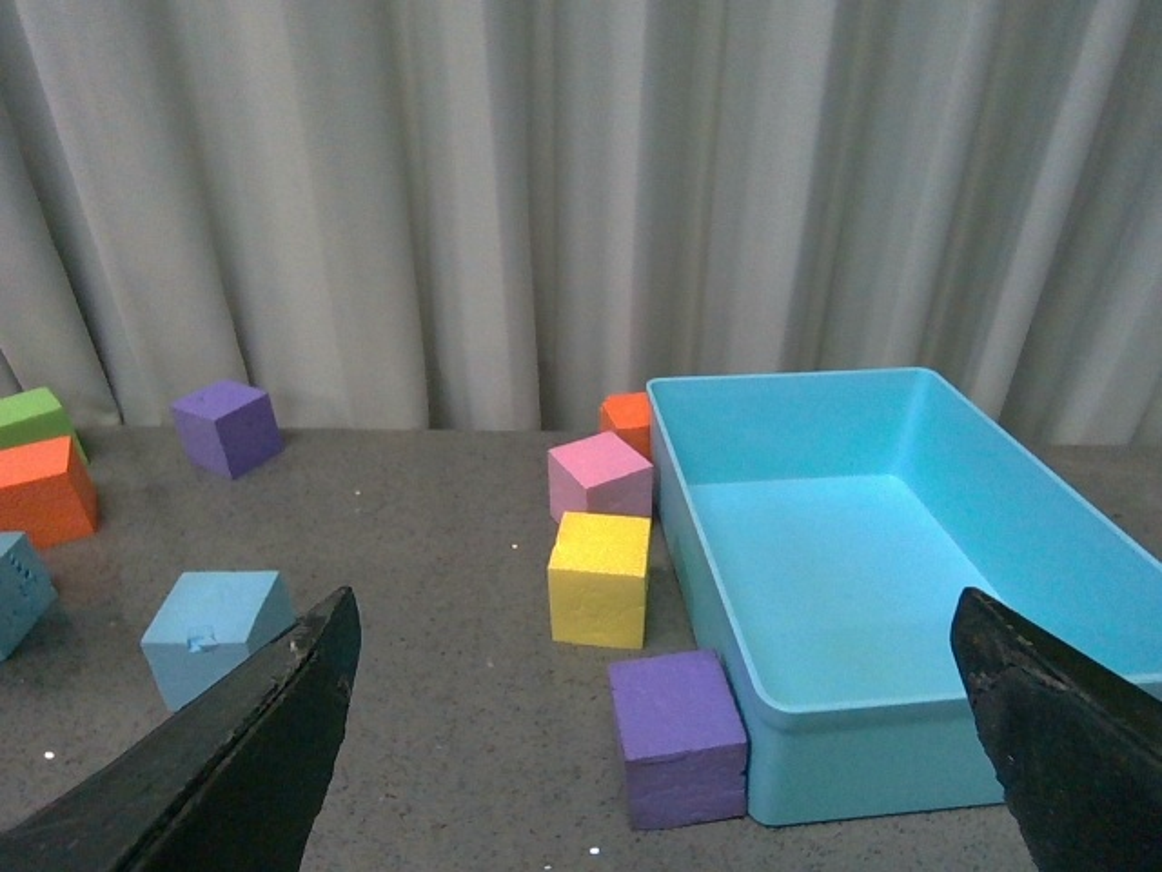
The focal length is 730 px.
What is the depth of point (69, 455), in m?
0.572
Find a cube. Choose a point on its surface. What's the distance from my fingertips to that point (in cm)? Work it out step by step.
Where the fingertips would meet: at (638, 607), depth ≈ 10.0 cm
Cube: at (679, 725), depth ≈ 34.4 cm
Forward = object depth − fingertip depth = 34.4 − 10.0 = 24.4 cm
Right of the fingertips ≈ 3.9 cm
Down from the fingertips ≈ 11.2 cm
Distance = √(forward² + right² + down²) = √(24.4² + 3.9² + 11.2²) = 27.1 cm
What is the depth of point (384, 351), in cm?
67.6
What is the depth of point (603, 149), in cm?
61.6
